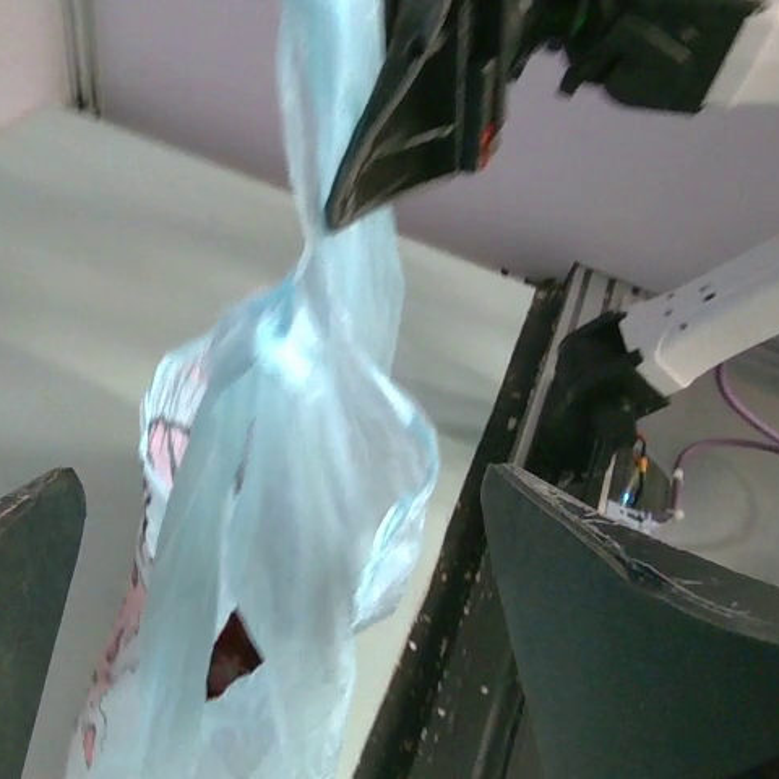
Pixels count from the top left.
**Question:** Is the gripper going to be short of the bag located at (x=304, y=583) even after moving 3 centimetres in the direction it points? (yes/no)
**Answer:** No

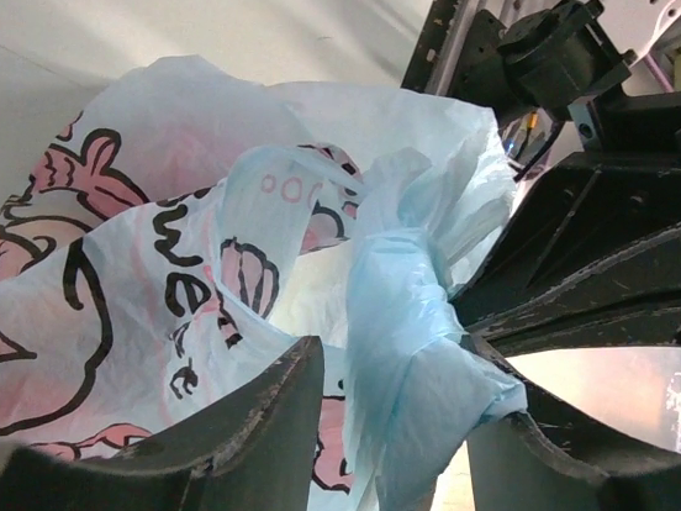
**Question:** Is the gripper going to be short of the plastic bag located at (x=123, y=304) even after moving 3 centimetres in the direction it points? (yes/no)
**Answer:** Yes

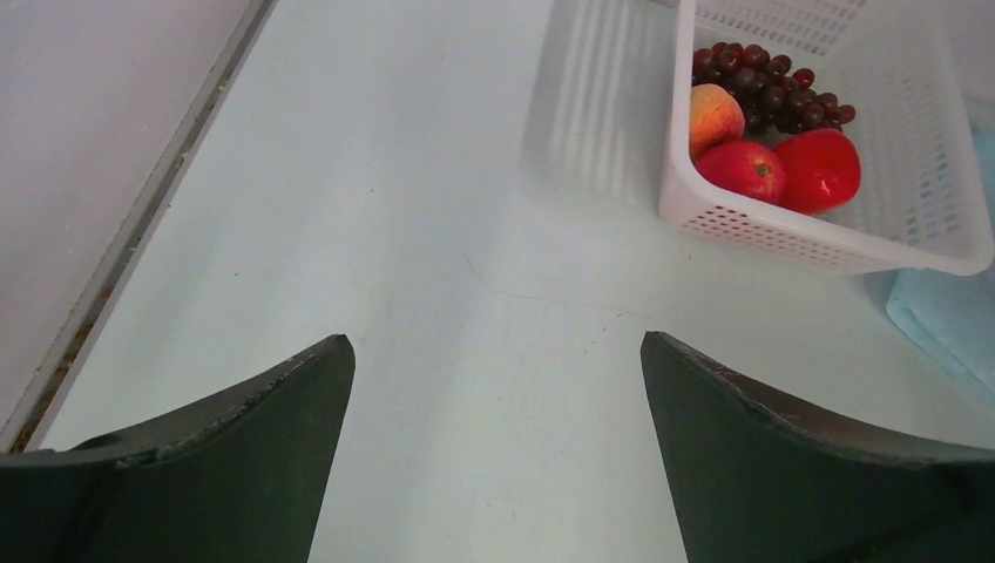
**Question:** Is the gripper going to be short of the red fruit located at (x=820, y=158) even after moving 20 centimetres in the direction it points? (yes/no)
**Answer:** Yes

